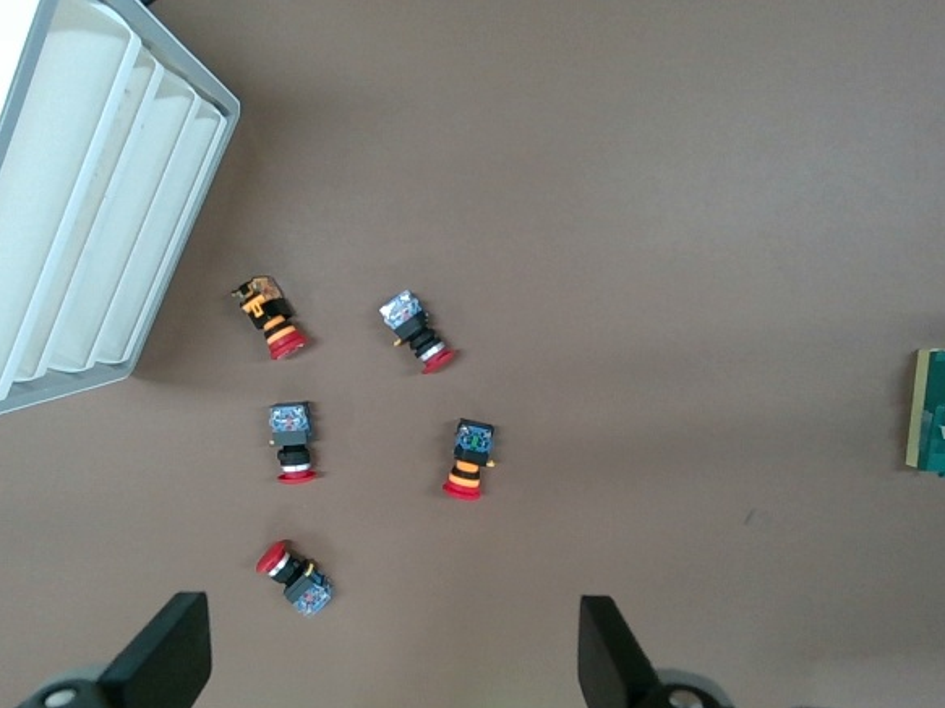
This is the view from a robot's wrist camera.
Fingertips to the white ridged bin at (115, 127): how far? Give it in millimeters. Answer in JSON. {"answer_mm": 407}
